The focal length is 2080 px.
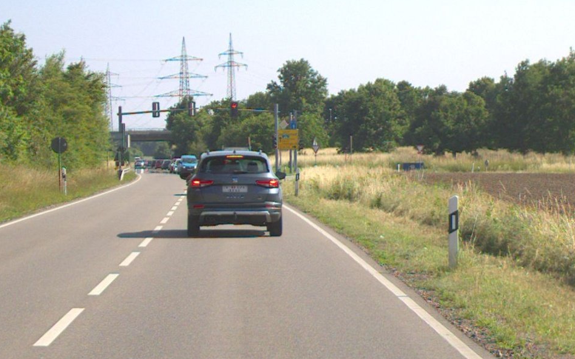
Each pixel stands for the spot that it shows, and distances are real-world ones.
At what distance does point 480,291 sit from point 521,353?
7.15 metres

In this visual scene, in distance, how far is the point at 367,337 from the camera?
17191 mm

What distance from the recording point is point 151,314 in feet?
64.1

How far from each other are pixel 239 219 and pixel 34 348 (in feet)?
71.8

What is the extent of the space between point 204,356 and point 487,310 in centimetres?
480

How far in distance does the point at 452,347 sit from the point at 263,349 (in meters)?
1.53

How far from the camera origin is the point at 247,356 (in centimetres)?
1550

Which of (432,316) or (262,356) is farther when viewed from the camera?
(432,316)

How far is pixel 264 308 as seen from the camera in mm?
20225

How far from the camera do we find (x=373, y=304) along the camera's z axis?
2083 cm

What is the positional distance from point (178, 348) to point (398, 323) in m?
3.17

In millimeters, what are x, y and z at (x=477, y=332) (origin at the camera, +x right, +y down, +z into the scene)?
(1633, 1307, 17920)

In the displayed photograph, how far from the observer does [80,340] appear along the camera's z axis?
16689 mm

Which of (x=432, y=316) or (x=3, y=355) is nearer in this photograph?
(x=3, y=355)

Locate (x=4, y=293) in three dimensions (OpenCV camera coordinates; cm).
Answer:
(-302, 121, 2218)

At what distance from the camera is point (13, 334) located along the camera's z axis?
56.3ft

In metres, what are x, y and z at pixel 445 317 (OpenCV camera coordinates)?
(1.46, 1.27, 19.25)

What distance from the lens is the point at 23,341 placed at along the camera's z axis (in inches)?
655

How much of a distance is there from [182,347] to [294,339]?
1.14 metres

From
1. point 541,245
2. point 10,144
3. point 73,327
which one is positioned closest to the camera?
point 73,327

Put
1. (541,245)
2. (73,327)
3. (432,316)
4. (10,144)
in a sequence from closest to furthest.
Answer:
(73,327) → (432,316) → (541,245) → (10,144)

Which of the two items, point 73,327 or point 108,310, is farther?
point 108,310

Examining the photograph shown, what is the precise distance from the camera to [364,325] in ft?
60.4
